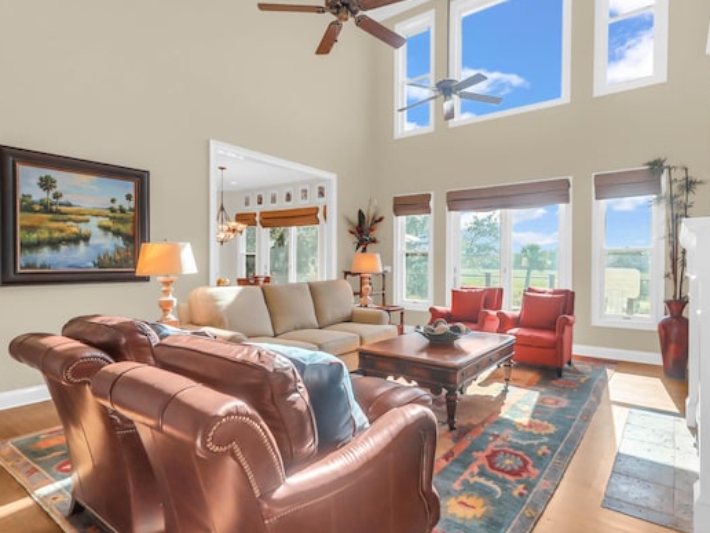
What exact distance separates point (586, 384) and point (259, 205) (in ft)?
23.9

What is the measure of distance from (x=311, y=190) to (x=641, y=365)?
5.82 metres

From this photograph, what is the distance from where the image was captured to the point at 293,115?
5.78 metres

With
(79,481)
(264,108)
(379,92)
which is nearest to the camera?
(79,481)

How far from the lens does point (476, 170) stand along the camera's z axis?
5.97 metres

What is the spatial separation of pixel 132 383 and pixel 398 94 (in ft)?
22.3

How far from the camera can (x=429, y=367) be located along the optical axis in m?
2.87

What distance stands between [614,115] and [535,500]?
4764 mm

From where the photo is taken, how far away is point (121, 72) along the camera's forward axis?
13.5 ft

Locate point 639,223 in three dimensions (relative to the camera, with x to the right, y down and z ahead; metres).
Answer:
(3.50, -0.52, 4.69)

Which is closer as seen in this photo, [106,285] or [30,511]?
[30,511]

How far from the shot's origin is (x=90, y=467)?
186 centimetres

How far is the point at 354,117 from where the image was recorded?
676 cm

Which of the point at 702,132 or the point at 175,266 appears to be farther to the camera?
the point at 702,132

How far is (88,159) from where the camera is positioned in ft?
12.9

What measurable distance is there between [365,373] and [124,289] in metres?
2.61

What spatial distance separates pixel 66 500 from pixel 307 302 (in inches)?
109

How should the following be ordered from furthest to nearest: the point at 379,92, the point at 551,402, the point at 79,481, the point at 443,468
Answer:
the point at 379,92 > the point at 551,402 > the point at 443,468 > the point at 79,481

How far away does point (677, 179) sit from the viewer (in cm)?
436

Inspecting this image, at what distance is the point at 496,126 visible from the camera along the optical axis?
5.78 m

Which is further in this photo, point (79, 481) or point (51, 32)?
point (51, 32)

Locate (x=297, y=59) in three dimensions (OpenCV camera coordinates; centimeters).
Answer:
(-78, -291, 580)

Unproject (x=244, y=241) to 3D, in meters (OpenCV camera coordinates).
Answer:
(-2.54, -0.58, 9.70)
